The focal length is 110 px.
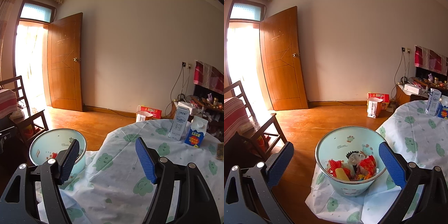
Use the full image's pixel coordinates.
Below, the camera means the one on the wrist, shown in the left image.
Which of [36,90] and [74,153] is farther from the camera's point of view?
[36,90]

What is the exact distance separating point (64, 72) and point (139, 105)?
146.0cm

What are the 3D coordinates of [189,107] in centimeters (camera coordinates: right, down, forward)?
(97.0, -6.3, 107.8)

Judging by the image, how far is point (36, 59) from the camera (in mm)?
2354

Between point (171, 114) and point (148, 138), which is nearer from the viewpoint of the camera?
point (148, 138)

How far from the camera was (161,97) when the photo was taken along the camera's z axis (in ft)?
5.260

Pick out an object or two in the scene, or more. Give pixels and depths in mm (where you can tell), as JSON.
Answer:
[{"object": "flat dark wrapper", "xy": [220, 151]}, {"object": "blue carton", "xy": [195, 133], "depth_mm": 309}, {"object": "tall white milk carton", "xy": [178, 125], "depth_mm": 349}, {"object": "cluttered cabinet", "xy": [211, 107]}]

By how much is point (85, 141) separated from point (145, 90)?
1495 millimetres

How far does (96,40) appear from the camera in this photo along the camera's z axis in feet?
4.882

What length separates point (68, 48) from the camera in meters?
1.513

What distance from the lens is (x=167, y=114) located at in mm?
1669

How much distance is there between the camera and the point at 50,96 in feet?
6.690

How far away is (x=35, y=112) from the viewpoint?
3.021 ft

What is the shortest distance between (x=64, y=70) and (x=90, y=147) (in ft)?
4.713

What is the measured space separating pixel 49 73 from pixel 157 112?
214.1 centimetres

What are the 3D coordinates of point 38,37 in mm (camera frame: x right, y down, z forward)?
(-2275, -2371, 2128)

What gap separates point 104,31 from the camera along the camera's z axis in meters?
1.395

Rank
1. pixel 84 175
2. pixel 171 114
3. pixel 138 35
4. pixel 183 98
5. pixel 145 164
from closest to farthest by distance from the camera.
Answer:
pixel 145 164 → pixel 84 175 → pixel 138 35 → pixel 183 98 → pixel 171 114
